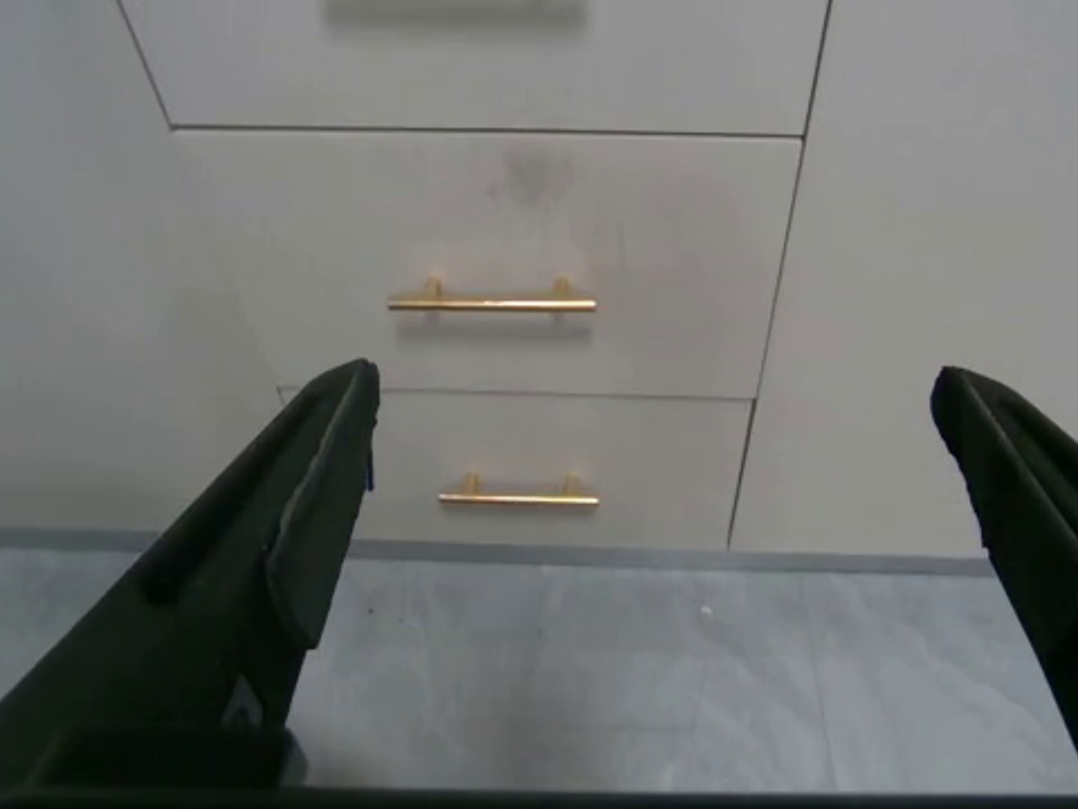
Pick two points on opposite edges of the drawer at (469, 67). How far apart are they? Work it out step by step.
Physical span ≈ 41.0 cm
Edge pixels: (151, 67), (814, 67)
Span in pixels = 814 - 151 = 663 px
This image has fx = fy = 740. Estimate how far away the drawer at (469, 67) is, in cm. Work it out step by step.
Depth = focal length × physical span / span in pixels = 740 × 41.0 / 663 = 45.8 cm
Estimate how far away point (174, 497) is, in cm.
77.7
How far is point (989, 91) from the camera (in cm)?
45.9
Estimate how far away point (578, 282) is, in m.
0.563
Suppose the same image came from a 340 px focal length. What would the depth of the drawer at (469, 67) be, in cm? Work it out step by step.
Depth = focal length × physical span / span in pixels = 340 × 41.0 / 663 = 21.0 cm
